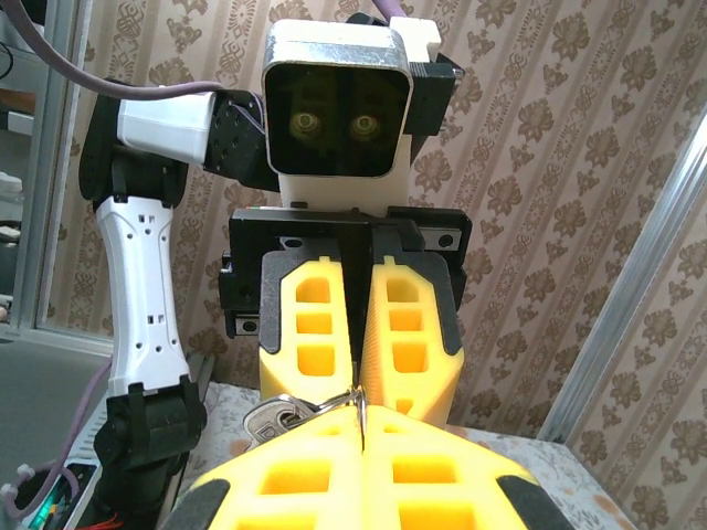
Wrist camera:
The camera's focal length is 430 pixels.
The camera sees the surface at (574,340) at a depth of 0.878 m.
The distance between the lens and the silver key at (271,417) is 0.112 m.
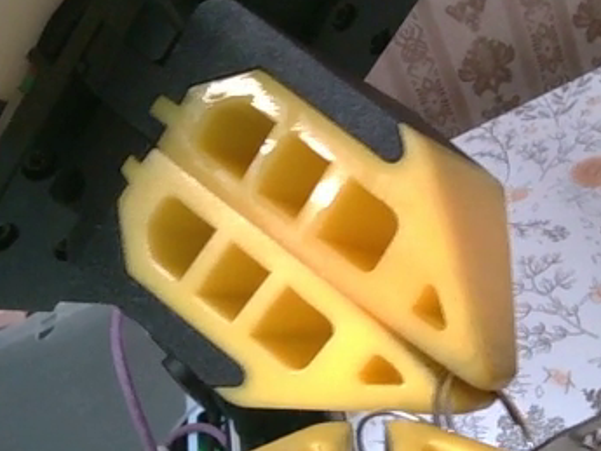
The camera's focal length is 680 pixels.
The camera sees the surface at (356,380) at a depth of 0.100 m.
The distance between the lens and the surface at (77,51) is 0.115 m.
